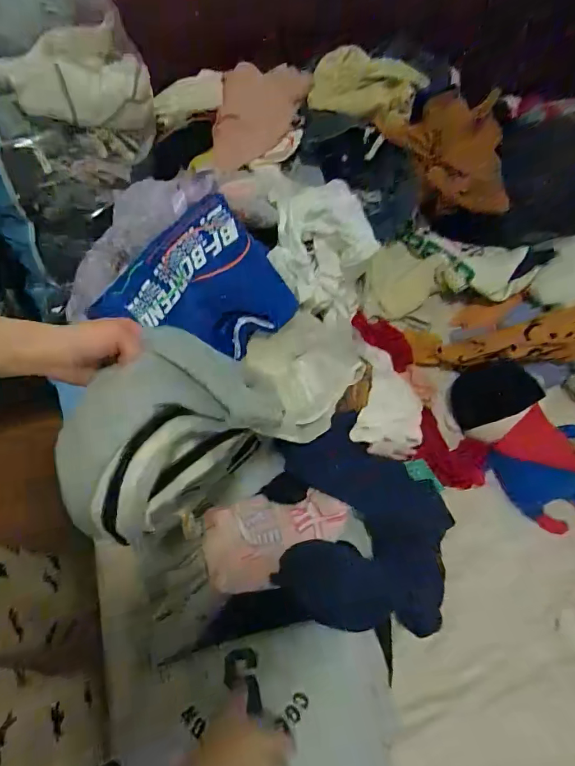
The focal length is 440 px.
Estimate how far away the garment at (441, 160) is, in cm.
92.3
